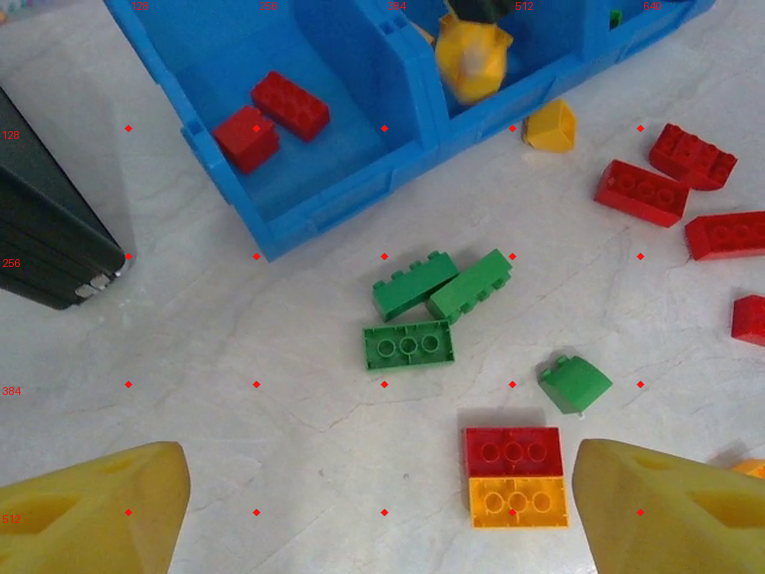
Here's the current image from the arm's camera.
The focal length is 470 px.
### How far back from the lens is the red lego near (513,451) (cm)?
31.9cm

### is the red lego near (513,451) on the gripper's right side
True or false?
True

